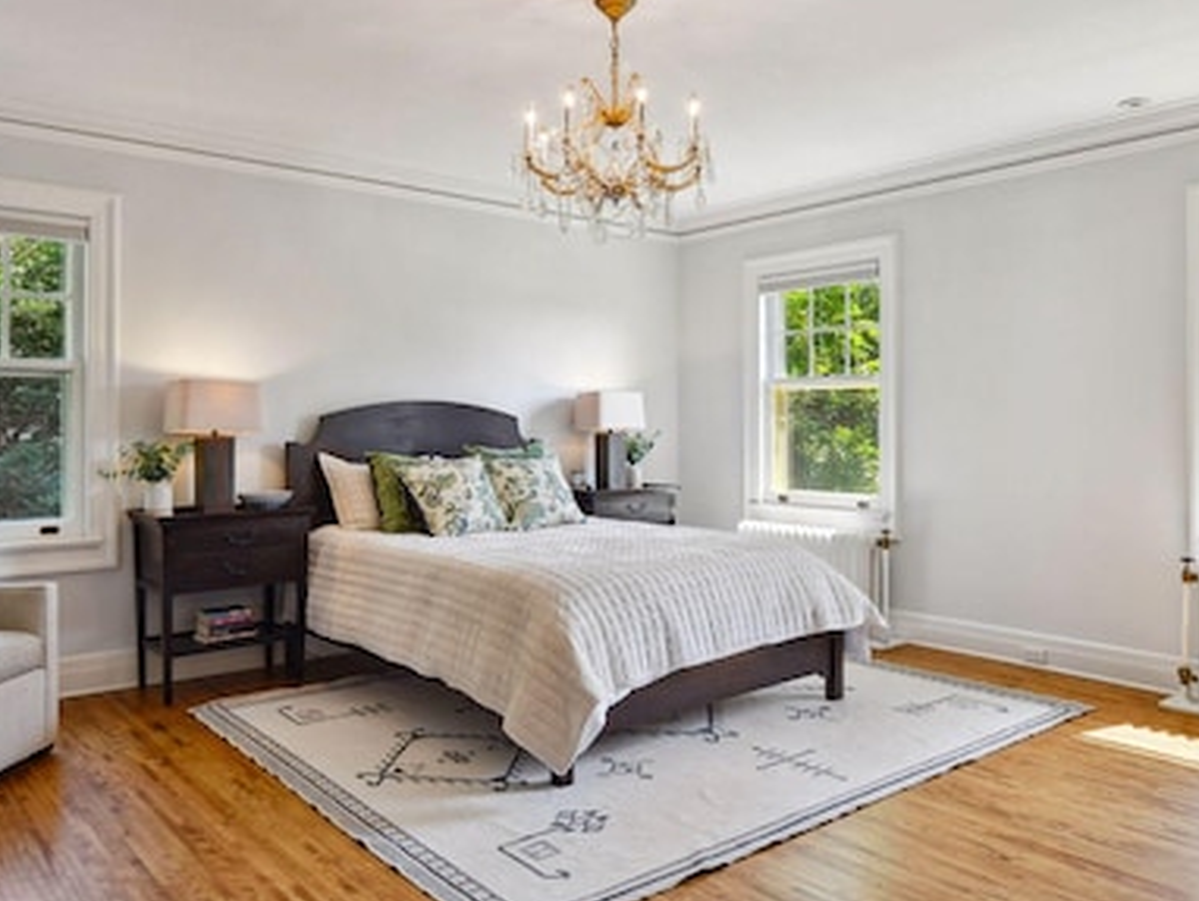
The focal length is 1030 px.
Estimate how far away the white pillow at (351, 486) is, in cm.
487.5
